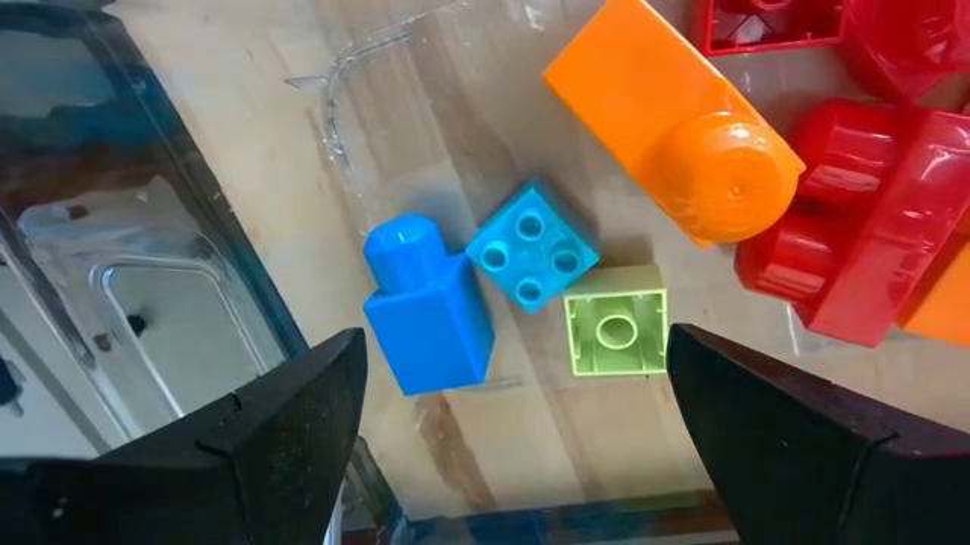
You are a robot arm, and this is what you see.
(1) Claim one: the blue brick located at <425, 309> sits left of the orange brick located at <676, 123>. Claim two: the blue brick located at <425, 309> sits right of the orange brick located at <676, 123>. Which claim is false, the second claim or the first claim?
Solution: the second claim
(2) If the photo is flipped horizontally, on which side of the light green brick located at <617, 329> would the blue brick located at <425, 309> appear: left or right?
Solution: right
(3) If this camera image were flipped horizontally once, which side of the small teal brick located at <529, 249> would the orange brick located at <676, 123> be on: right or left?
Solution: left
